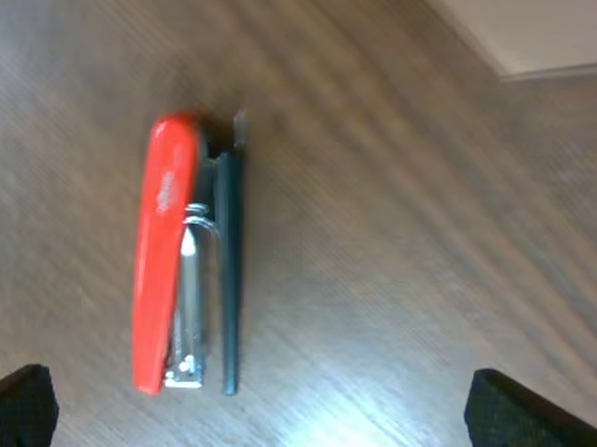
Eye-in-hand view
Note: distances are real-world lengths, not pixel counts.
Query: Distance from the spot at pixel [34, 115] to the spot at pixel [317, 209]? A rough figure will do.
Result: About 11 cm
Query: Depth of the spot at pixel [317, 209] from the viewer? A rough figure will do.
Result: About 17 cm
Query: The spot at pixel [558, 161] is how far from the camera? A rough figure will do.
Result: About 17 cm
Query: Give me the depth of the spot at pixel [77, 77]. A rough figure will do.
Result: About 16 cm
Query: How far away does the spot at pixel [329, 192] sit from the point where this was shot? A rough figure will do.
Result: About 17 cm
